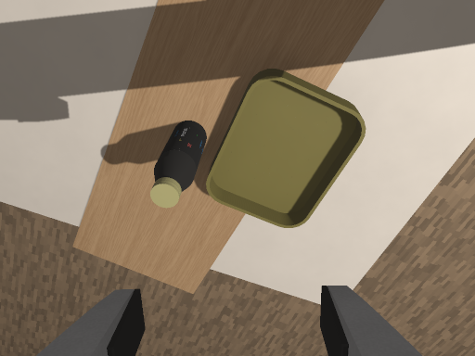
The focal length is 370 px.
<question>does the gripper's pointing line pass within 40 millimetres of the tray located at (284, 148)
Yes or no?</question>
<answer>No.</answer>
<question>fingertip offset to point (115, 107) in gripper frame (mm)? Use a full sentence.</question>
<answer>For the tool tip to get to point (115, 107), move it 168 millimetres to the left, 29 millimetres up and 382 millimetres forward.</answer>
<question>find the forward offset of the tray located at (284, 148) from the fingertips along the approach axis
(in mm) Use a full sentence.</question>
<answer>Depth-wise, along the approach, the tray located at (284, 148) lies in front of the fingers by 378 millimetres.</answer>
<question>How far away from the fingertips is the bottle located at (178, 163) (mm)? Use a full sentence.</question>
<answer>Measured at the fingertips, my distance to the bottle located at (178, 163) is 280 millimetres.</answer>
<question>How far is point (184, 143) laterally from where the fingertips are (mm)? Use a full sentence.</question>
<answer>The side offset from the fingertips to point (184, 143) works out to 66 millimetres to the left.</answer>
